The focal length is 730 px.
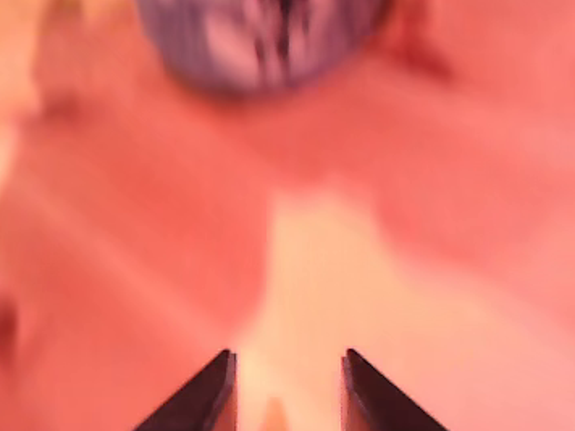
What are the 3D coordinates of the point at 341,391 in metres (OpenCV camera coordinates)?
(0.013, 0.042, 0.175)

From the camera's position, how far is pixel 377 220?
19.9 cm

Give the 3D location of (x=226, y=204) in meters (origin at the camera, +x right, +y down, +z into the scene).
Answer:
(-0.018, -0.003, 0.218)

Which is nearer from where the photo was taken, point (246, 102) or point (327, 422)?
point (327, 422)

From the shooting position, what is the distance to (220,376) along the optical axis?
0.12m

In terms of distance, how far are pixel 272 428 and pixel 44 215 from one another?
0.366 feet

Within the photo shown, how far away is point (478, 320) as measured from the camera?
0.17 metres

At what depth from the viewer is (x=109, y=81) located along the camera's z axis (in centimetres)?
26.8

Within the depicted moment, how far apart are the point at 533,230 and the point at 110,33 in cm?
18.0

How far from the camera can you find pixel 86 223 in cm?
23.2

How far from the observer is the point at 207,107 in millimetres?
244

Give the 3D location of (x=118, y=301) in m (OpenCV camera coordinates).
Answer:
(-0.049, 0.025, 0.211)

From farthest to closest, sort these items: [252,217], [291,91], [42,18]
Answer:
1. [42,18]
2. [291,91]
3. [252,217]

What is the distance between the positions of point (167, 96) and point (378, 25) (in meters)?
0.08

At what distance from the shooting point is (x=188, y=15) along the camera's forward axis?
0.22 m

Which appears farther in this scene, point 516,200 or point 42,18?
point 42,18

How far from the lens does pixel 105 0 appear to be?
298 mm

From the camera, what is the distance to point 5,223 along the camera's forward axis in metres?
0.24

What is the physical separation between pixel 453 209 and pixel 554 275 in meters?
0.03

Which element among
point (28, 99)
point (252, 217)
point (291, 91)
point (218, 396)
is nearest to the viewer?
point (218, 396)

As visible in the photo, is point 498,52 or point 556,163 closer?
point 556,163

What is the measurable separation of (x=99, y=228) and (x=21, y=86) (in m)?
0.09

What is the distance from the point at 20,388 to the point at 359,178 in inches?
4.41
